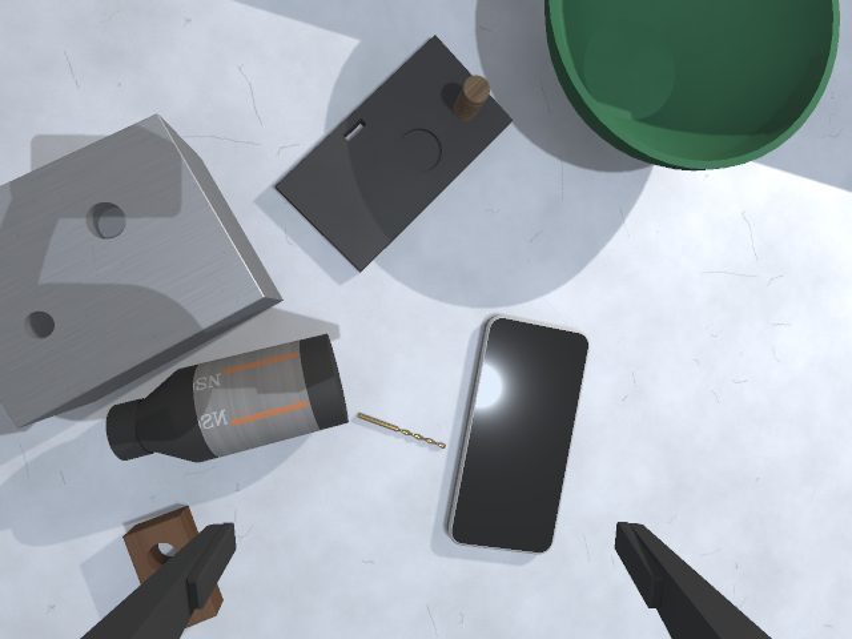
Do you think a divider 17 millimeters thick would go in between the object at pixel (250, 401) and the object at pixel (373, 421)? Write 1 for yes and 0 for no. 0
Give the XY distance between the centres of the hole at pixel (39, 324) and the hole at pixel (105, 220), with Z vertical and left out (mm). 54 millimeters
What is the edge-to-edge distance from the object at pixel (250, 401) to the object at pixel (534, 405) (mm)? 76 millimeters
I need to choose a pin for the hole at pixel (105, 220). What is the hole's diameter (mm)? 17 millimeters
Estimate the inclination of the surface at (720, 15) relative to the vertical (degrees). 42°
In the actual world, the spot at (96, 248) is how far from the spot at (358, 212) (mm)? 134 millimeters
